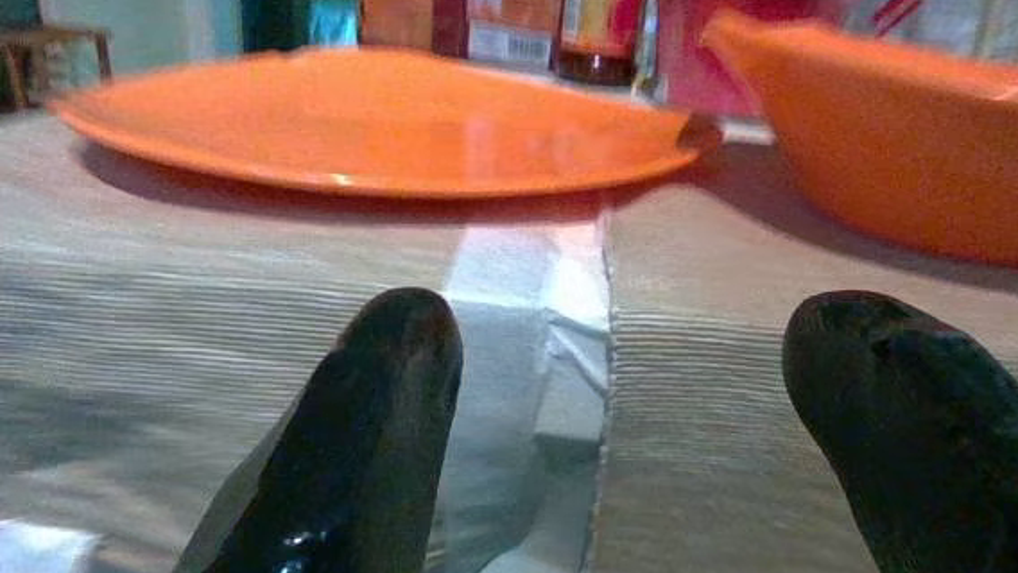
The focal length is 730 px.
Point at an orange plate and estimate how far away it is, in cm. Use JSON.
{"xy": [325, 104], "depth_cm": 31.1}
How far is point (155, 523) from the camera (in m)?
0.185
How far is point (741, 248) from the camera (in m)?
0.208
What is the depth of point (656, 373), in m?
0.166
